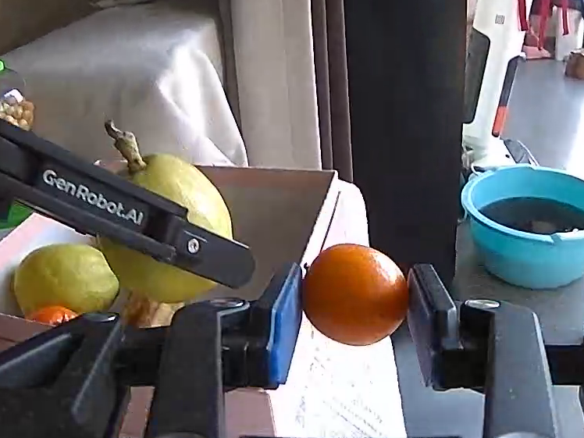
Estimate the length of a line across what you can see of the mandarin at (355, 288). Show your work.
Real size ≈ 2.4 cm
Edges: (355, 243), (355, 346)
Apparent size = 346 - 243 = 103 px
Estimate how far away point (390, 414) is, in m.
0.275
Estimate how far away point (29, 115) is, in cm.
46.9
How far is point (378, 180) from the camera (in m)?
1.131
